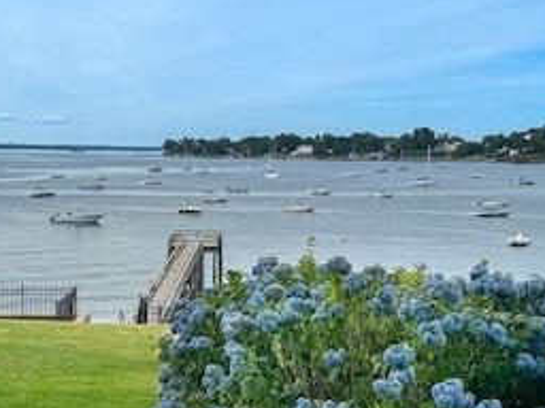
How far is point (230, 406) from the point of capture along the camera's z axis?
6663mm

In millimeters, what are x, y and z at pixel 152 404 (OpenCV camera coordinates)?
(-1102, 1846, 8032)

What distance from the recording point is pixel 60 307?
2432 centimetres

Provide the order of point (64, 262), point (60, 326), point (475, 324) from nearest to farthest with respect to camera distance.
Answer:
point (475, 324) < point (60, 326) < point (64, 262)

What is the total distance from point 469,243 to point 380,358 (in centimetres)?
6082

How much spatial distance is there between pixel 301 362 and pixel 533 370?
5.18 feet

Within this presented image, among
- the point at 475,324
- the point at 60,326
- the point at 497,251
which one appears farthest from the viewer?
the point at 497,251

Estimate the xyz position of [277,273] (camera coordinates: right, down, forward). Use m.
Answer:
(0.04, 0.60, 7.67)

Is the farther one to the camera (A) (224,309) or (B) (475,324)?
(A) (224,309)

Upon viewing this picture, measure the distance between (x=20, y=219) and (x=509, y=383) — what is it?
72687 mm

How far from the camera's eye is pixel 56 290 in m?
36.3

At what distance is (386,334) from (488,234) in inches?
2676

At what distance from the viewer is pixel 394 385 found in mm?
5177

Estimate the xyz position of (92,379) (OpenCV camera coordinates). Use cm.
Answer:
(-188, 184, 914)

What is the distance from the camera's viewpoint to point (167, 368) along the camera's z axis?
24.7 ft

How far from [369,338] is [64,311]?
771 inches

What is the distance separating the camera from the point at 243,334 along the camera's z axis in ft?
21.5

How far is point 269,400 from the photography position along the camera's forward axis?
6.07m

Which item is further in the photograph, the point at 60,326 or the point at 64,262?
the point at 64,262

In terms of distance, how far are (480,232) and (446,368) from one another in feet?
229

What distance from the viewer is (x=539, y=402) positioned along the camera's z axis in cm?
556

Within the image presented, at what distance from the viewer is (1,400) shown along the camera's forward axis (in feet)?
25.5

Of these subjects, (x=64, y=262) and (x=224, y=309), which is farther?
(x=64, y=262)
